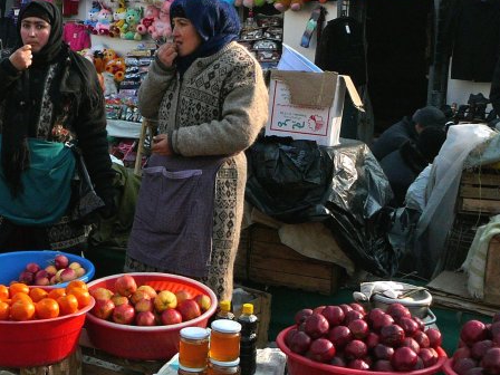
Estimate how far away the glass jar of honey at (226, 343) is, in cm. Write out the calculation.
Endpoints: (225, 319), (225, 362)
Actual size ≈ 15.1 cm
Size in pixels = 362 − 319 = 43 px
Focal length ≈ 740 px
Depth = focal length × actual size ÷ size in pixels = 740 × 15.1 ÷ 43 = 259.9 cm
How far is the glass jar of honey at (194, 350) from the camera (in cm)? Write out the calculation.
Endpoints: (194, 326), (194, 369)
Actual size ≈ 15.4 cm
Size in pixels = 369 − 326 = 43 px
Depth = focal length × actual size ÷ size in pixels = 740 × 15.4 ÷ 43 = 265.0 cm
